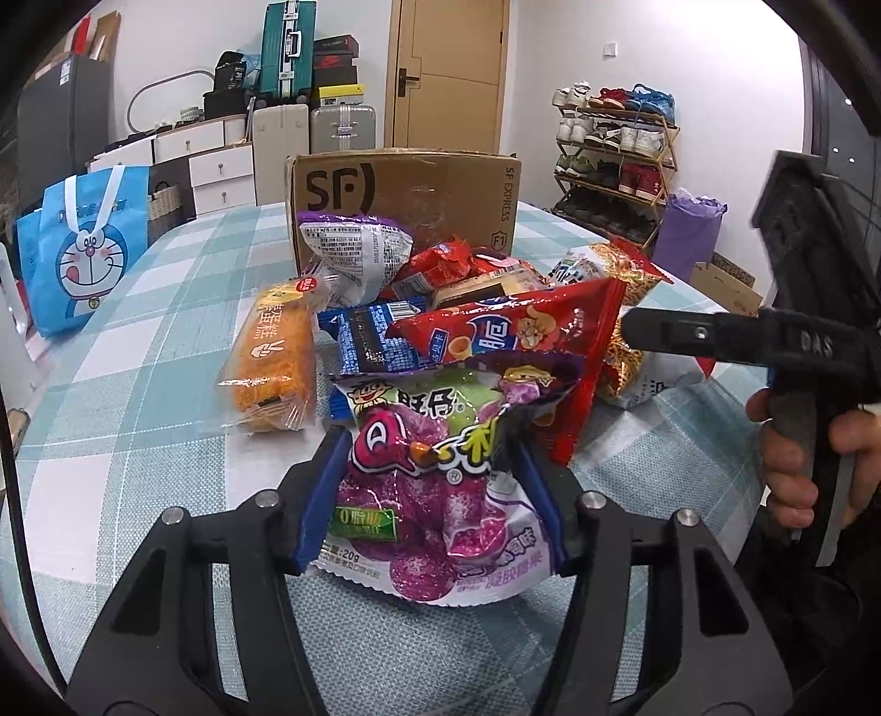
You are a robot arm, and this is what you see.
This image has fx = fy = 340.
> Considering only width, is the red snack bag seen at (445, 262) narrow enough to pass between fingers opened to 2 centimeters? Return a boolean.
false
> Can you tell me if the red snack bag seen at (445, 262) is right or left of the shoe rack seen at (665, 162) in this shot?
left
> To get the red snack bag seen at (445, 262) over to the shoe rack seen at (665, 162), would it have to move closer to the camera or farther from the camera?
farther
